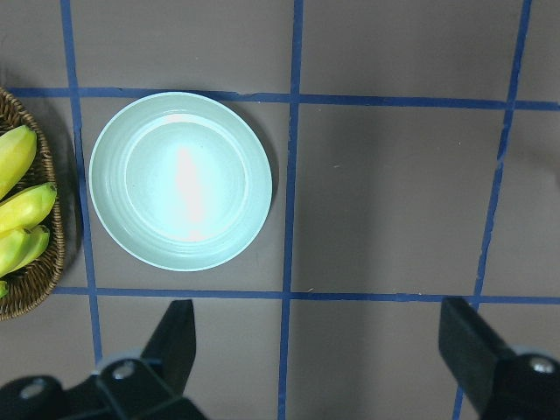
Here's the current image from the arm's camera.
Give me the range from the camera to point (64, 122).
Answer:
Around 447 millimetres.
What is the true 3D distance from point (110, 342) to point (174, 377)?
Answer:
Around 461 millimetres.
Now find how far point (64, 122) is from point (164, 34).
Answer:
Around 147 millimetres.
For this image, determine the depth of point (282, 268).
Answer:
Around 496 millimetres.
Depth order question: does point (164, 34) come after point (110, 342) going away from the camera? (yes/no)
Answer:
No.
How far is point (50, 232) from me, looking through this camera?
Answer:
Around 448 millimetres.
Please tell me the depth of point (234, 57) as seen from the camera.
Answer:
Around 432 millimetres.
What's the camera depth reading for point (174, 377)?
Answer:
Around 118 millimetres.
